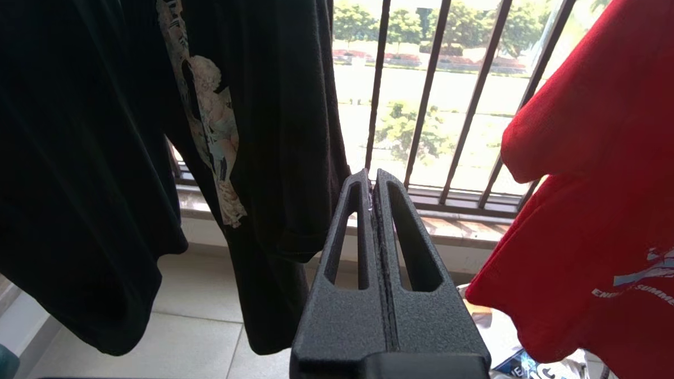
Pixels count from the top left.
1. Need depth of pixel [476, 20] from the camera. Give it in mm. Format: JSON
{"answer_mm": 873}
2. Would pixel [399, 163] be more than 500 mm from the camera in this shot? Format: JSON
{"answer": true}
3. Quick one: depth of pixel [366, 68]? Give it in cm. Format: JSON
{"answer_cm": 98.8}
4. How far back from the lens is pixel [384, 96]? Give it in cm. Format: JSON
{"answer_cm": 103.5}
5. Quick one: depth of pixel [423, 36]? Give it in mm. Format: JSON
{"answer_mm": 911}
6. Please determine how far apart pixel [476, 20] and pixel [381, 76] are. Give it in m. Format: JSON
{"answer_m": 0.260}
